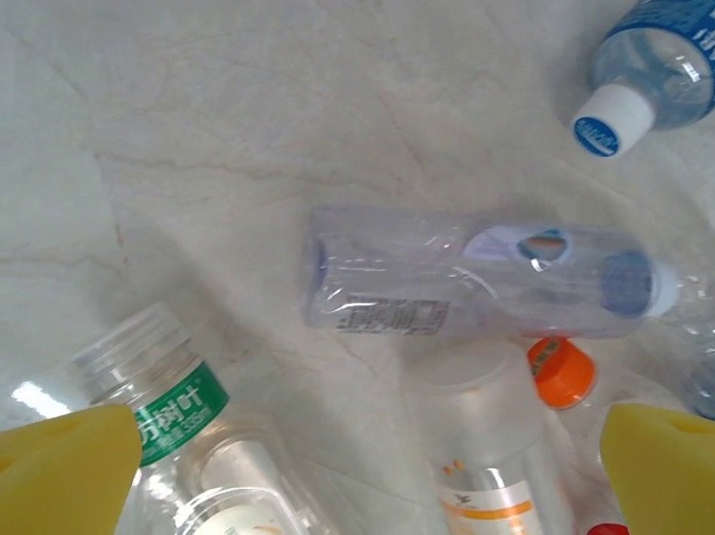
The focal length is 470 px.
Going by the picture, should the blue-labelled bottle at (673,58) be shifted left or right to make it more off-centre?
right
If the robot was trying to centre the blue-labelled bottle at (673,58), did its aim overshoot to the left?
yes
